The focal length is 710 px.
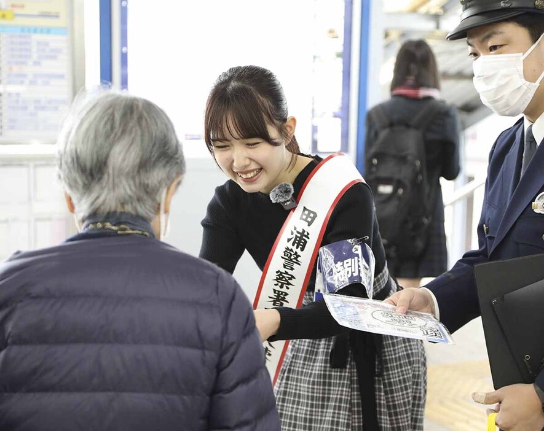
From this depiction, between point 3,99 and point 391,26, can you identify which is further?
point 391,26

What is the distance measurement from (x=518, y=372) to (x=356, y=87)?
265 cm

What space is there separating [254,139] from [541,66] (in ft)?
2.43

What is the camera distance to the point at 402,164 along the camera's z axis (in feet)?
13.2

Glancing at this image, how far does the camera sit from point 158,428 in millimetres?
1162

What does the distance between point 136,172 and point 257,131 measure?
0.66m

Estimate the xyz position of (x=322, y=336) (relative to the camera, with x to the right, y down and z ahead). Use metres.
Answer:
(0.13, 0.30, 1.76)

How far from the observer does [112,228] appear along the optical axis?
1.21 meters

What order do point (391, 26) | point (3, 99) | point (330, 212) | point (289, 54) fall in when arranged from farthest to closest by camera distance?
point (391, 26)
point (289, 54)
point (3, 99)
point (330, 212)

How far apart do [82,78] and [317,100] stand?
4.18 feet

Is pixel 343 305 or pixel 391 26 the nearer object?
pixel 343 305

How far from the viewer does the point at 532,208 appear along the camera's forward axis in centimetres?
167

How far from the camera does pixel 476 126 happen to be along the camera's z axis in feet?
44.9

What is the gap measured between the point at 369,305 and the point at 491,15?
75 centimetres

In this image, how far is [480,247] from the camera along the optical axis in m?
1.91

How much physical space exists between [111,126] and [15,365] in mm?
424

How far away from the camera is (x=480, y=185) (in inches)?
203

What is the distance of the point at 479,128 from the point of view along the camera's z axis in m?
13.6

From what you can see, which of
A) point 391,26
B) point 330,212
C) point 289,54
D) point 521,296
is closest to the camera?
point 521,296

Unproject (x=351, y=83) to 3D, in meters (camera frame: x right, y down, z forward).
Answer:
(0.45, -0.74, 3.96)

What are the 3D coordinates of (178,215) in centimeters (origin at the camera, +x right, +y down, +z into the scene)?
(-48, 0, 361)

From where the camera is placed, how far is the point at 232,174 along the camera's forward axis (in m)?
1.92

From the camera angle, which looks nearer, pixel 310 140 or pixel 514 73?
pixel 514 73
